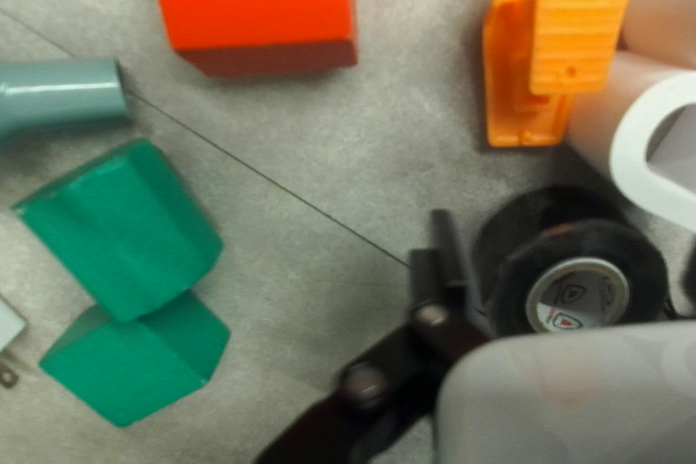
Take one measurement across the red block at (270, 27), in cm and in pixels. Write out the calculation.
Physical size ≈ 4.3 cm
Endpoints: (166, 27), (355, 27)
Size in the image = 355 - 166 = 189 px
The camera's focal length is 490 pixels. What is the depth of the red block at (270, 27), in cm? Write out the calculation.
Depth = focal length * physical size / size in the image = 490 * 4.3 / 189 = 11.1 cm
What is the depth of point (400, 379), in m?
0.10
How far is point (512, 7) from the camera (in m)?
0.12
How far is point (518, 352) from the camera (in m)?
0.08
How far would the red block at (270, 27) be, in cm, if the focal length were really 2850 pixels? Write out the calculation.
Depth = focal length * physical size / size in the image = 2850 * 4.3 / 189 = 64.8 cm
